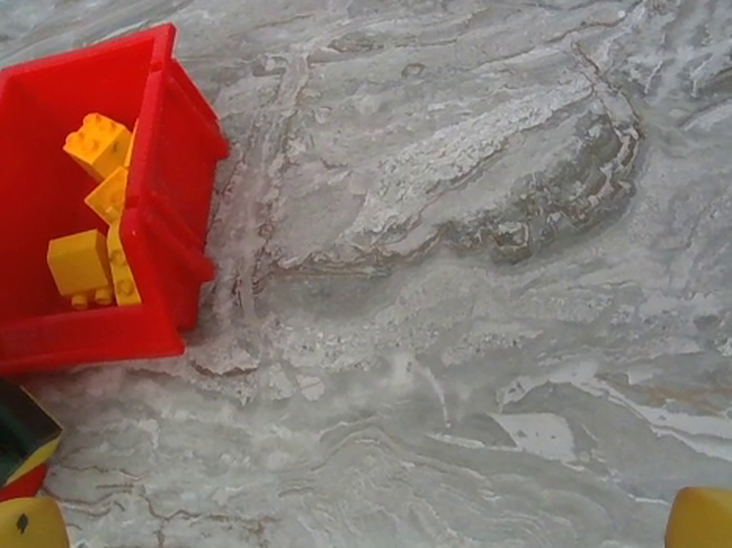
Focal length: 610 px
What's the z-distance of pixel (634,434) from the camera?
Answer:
approximately 9.9 in
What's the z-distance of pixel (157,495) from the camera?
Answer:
approximately 11.8 in
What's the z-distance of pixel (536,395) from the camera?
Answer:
approximately 10.7 in
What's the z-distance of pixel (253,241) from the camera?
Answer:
approximately 14.0 in
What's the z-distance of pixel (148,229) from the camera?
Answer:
approximately 11.3 in
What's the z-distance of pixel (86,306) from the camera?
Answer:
approximately 14.0 in
